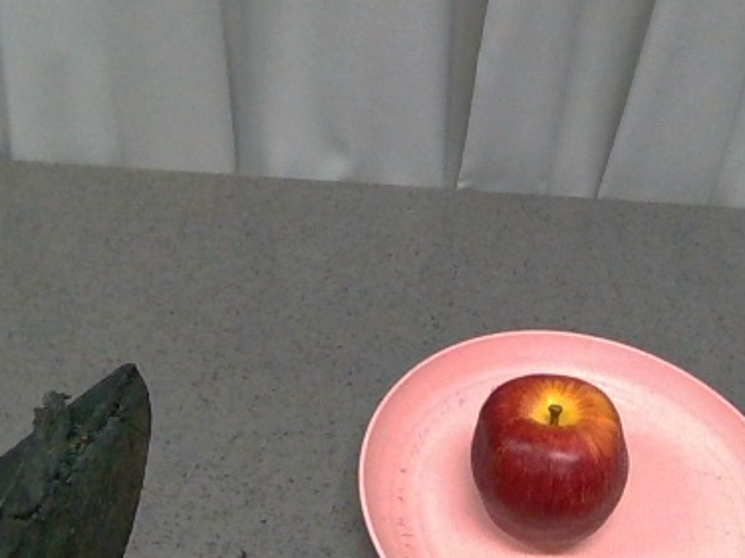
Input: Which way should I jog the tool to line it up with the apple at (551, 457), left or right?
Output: right
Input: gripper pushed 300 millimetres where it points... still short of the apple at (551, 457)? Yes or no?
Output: no
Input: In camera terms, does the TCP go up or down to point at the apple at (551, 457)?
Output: down
